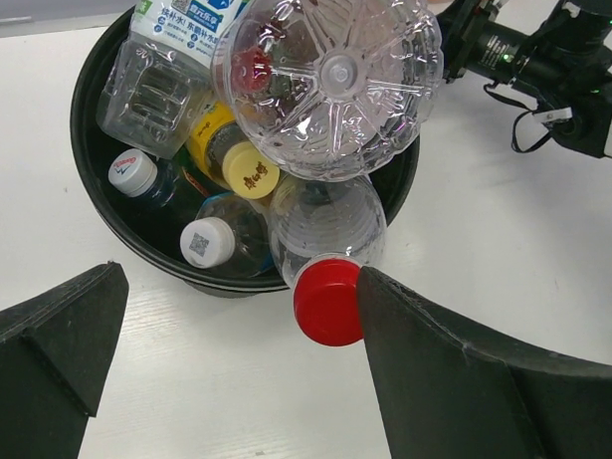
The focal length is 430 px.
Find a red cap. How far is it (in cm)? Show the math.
Position in the image: (324, 290)
Edges: (325, 260), (329, 346)
Span in the image = √((329 − 325)² + (346 − 260)²) = 86 px
Real span ≈ 3.3 cm
Depth = focal length × real span ÷ span in the image = 430 × 3.3 ÷ 86 = 16.5 cm
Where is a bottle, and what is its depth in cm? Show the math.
Position in the image: (326, 215)
Edges: (274, 260), (379, 261)
Span in the image = √((379 − 274)² + (261 − 260)²) = 105 px
Real span ≈ 5.0 cm
Depth = focal length × real span ÷ span in the image = 430 × 5.0 ÷ 105 = 20.5 cm
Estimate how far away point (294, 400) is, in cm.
49.6
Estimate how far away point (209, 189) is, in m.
0.321
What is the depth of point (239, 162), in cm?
23.9
